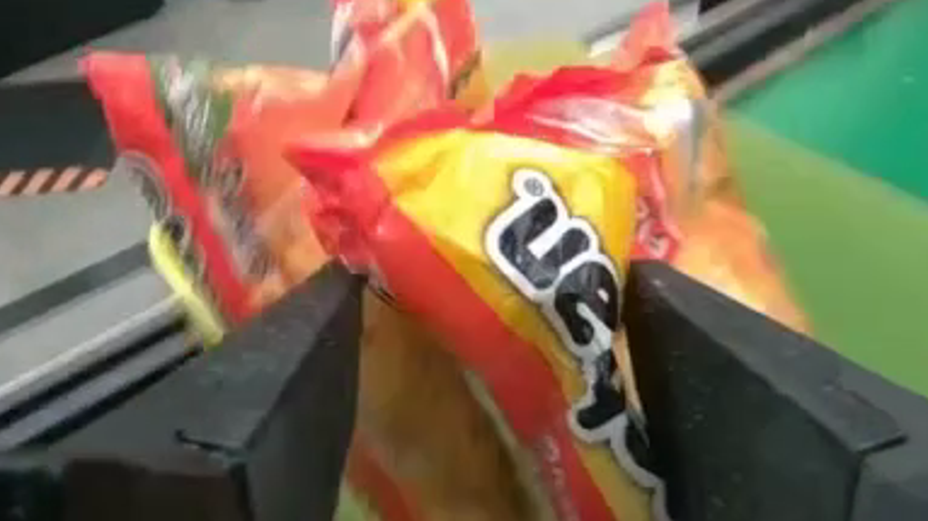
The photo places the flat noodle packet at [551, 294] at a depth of 94 mm.
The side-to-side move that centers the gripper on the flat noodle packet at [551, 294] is 5 mm right.
